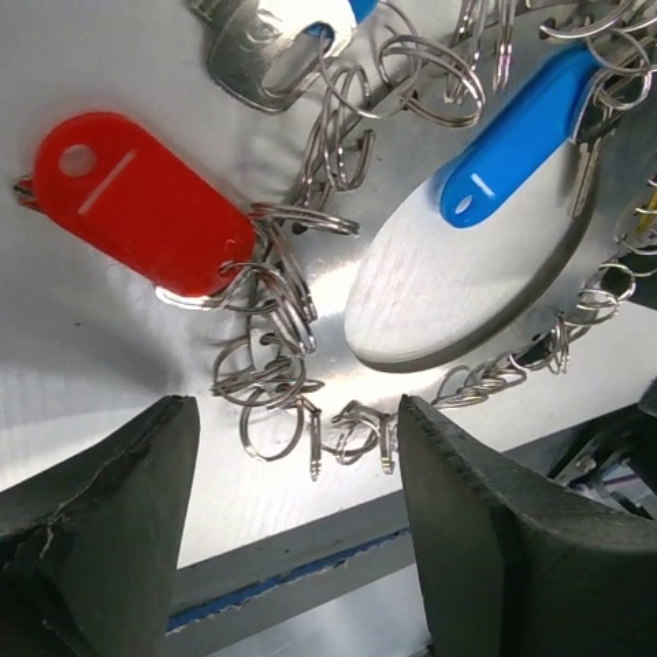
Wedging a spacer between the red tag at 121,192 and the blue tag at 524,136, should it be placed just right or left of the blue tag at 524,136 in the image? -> left
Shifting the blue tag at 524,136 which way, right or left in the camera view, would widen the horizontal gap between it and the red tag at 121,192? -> right
